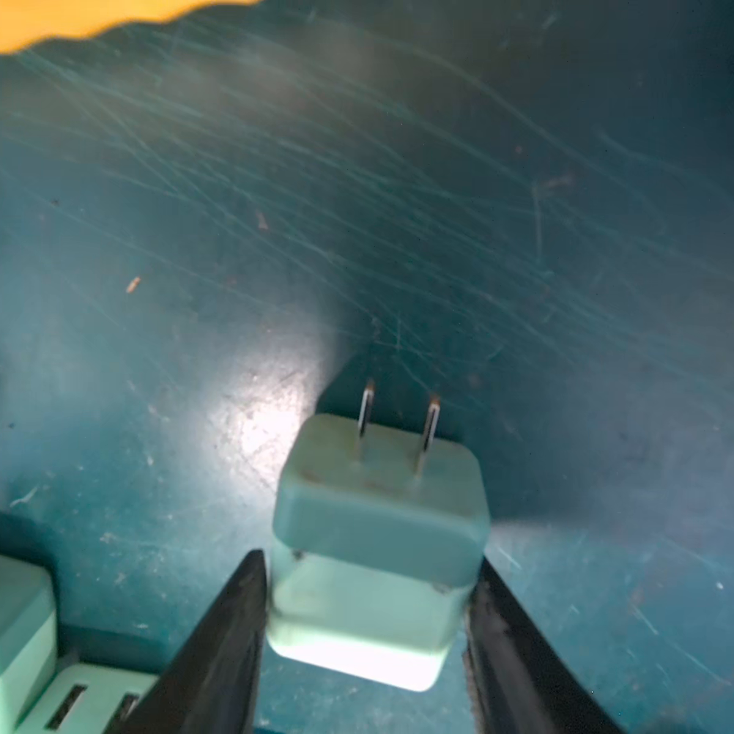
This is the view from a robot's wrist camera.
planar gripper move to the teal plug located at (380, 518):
right: 0.0 cm / up: 2.7 cm
